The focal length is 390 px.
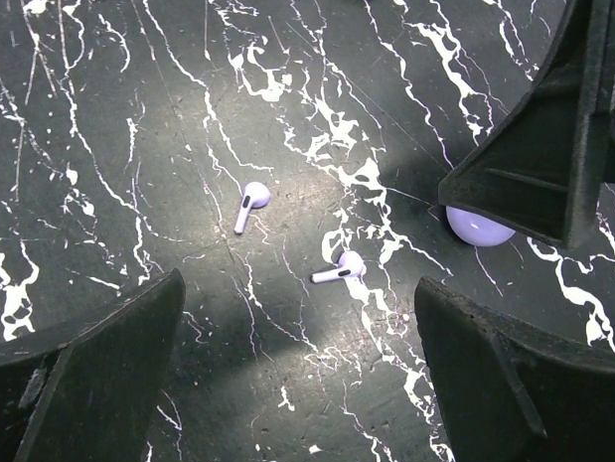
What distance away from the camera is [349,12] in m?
0.271

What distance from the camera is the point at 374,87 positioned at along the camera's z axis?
0.267m

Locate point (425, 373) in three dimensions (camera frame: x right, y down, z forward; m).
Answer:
(0.076, 0.092, 0.251)

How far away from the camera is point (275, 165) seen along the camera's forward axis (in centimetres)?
24.9

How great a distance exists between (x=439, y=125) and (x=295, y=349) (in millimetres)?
180

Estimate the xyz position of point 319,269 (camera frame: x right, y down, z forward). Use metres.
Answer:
(0.007, 0.024, 0.246)

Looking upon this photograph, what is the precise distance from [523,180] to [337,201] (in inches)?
4.41

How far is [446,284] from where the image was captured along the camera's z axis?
260 mm

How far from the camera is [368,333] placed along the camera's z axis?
24.7 cm

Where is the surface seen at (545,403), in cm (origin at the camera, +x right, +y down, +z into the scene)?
(4.2, 3.0, 6.8)

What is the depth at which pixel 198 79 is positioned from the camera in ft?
0.810

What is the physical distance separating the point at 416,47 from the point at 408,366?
0.719ft

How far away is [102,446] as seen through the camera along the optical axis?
0.089m

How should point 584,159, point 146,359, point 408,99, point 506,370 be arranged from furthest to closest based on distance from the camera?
point 408,99
point 584,159
point 146,359
point 506,370

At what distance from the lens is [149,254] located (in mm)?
230

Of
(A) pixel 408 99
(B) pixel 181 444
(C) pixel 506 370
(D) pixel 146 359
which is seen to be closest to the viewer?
(C) pixel 506 370

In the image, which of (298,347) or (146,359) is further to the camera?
(298,347)

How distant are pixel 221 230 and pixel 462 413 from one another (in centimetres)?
17.2

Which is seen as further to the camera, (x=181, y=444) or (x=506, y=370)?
(x=181, y=444)

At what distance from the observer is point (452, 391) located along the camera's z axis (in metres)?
0.110

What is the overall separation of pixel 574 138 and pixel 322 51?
176 millimetres

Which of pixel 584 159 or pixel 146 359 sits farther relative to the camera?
pixel 584 159
